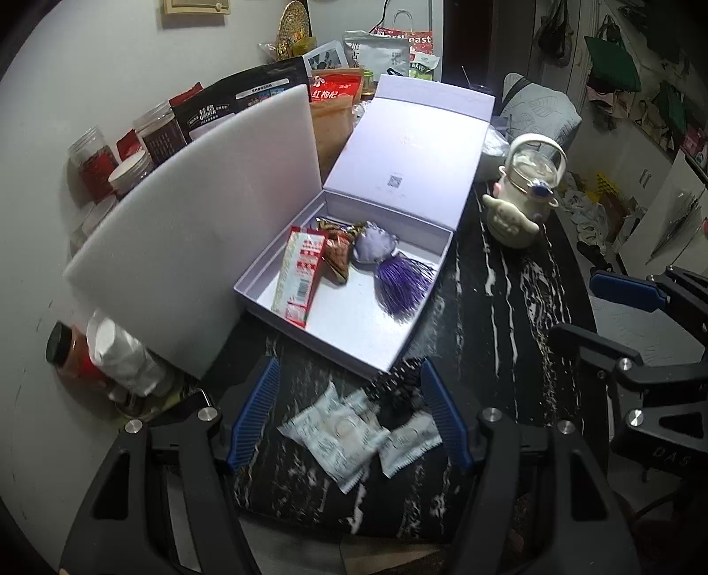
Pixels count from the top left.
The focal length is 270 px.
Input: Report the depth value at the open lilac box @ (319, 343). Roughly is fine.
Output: That's 0.31m.
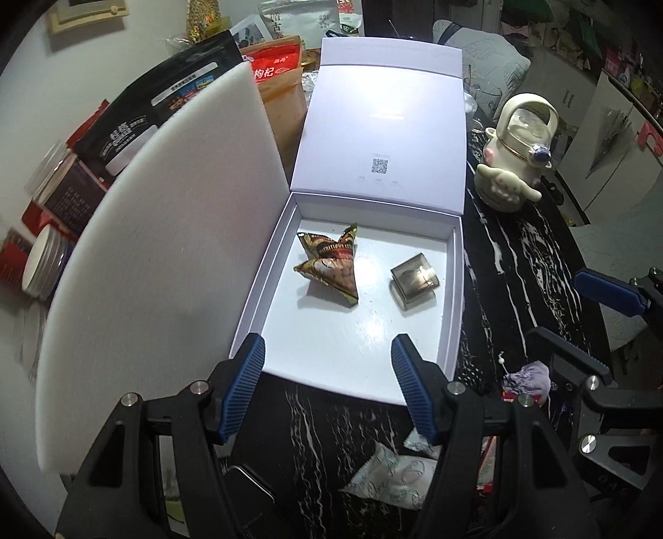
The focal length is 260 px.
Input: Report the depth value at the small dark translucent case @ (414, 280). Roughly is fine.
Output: That's 0.29m.
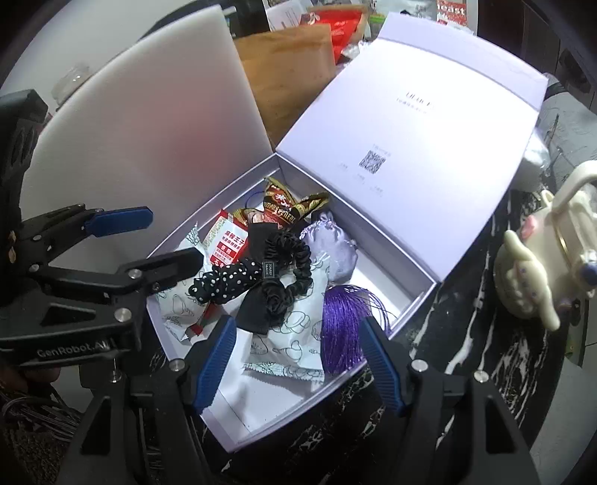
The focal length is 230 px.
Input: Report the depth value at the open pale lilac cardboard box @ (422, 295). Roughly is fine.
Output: That's 0.16m.
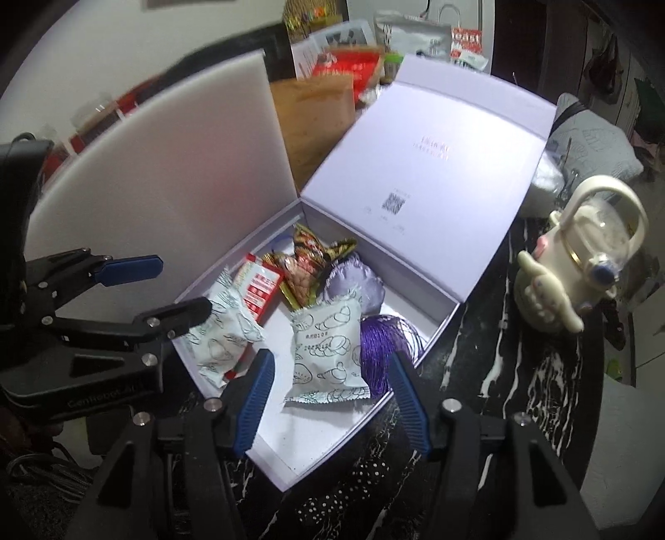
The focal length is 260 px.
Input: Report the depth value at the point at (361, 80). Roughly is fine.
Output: That's 0.28m.
